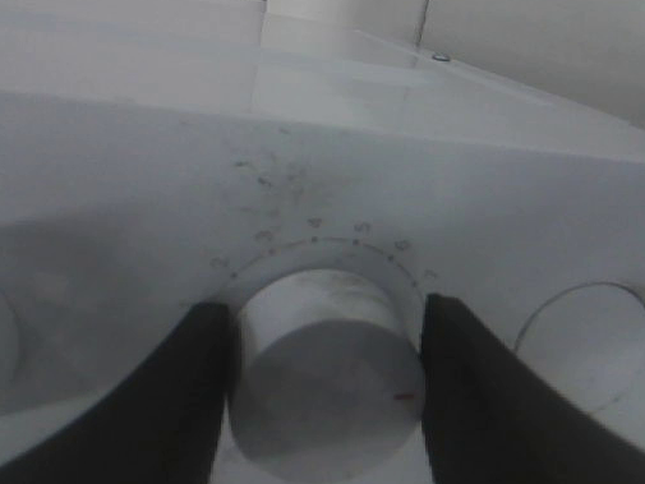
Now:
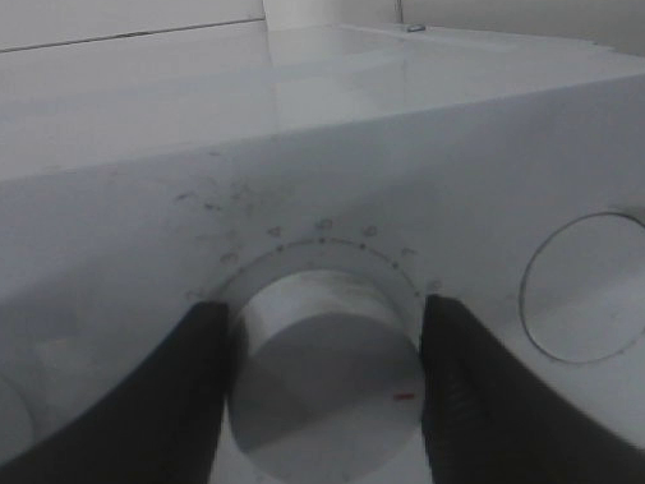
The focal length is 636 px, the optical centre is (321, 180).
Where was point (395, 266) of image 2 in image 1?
[415, 284]
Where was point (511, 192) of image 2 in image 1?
[540, 242]
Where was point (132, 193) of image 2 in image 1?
[192, 148]
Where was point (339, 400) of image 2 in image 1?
[342, 401]
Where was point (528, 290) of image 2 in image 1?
[526, 338]
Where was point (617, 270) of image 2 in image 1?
[608, 339]
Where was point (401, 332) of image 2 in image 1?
[418, 351]
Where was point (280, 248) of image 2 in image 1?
[315, 239]
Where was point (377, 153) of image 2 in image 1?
[432, 173]
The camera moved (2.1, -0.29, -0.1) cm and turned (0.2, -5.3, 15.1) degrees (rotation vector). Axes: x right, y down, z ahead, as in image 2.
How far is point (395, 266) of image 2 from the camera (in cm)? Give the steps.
Same point in image 1: (415, 284)
Lens distortion: small
Without the rotation = (415, 284) rotated by (-0.2, 5.3, -15.1) degrees = (500, 252)
Disparity in x = 500 - 395 = 105 px
Pixels from centre = 500 - 321 = 179 px
Depth = (focal length * move right - pixels from centre * move ahead) / disparity = (636 * 2.1 - 179 * (-0.1)) / 105 = (1335.6 - (-17.9)) / 105 = 1353.5 / 105 = 12.9 cm
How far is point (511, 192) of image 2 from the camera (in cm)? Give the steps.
Same point in image 1: (540, 242)
Lens distortion: small
Without the rotation = (540, 242) rotated by (-0.2, 5.3, -15.1) degrees = (617, 177)
Disparity in x = 617 - 511 = 106 px
Pixels from centre = 617 - 321 = 296 px
Depth = (focal length * move right - pixels from centre * move ahead) / disparity = (636 * 2.1 - 296 * (-0.1)) / 106 = (1335.6 - (-29.6)) / 106 = 1365.2 / 106 = 12.9 cm
